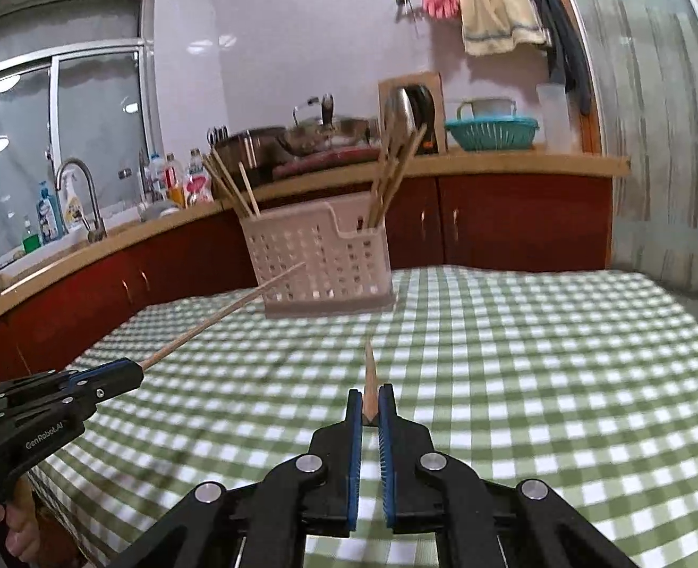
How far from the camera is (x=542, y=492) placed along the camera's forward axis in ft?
0.183

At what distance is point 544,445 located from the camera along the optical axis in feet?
0.552

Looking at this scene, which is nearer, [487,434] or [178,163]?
[487,434]

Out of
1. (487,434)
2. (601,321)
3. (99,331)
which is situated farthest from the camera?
(99,331)

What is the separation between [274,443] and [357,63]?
1.403 metres

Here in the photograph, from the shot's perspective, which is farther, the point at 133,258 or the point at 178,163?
the point at 178,163

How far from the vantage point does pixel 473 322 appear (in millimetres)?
344

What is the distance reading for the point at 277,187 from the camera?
0.868 m

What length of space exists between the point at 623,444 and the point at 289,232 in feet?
1.317

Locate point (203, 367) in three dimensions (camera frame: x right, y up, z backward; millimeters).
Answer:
(-178, -97, -358)

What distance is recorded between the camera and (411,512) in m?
0.060

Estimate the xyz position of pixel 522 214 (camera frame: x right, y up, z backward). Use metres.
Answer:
(0.343, 0.147, -0.576)

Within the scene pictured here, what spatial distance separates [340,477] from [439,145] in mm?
1055

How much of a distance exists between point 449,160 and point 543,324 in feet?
1.359

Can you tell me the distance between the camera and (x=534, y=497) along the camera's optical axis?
5.5cm

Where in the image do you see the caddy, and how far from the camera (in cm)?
[321,258], 39.8 cm

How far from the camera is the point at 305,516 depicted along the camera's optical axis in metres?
0.061

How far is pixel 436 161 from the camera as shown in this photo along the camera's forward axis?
0.617 m
